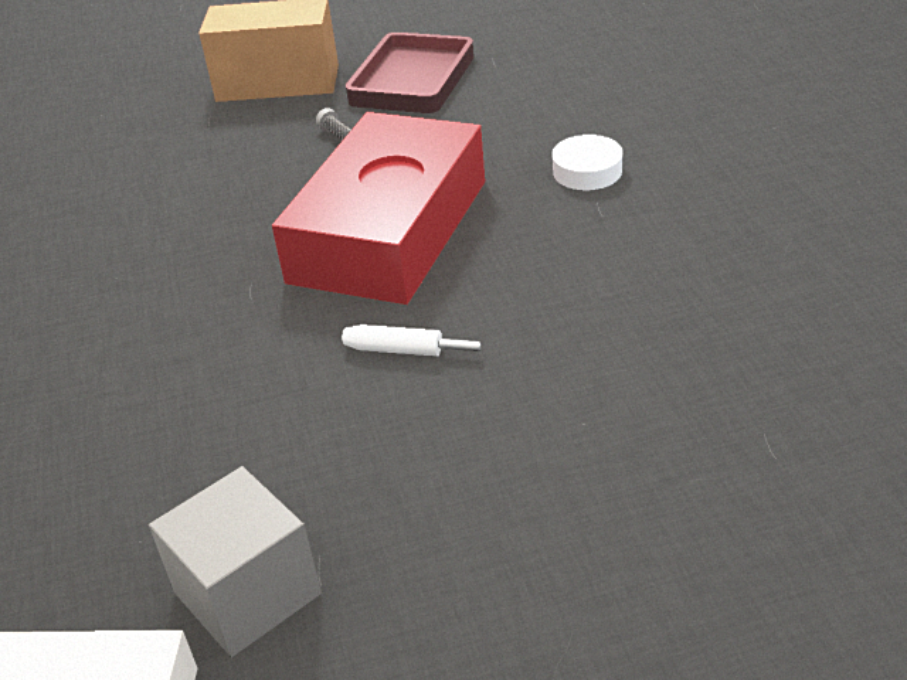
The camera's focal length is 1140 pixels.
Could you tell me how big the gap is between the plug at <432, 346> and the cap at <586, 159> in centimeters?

13.1

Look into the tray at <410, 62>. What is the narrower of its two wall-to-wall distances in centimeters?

5.0

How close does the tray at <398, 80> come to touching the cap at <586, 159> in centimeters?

9.1

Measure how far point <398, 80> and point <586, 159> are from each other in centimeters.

15.4

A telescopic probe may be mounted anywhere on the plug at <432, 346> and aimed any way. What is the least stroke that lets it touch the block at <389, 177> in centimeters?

2.5

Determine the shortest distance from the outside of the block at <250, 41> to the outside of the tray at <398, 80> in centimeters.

1.3

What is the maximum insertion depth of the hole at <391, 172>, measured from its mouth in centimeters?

0.4

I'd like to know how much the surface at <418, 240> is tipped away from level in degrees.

90

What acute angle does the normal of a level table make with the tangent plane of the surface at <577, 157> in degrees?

90

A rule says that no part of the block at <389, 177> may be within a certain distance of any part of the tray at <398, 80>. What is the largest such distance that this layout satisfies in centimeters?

6.0

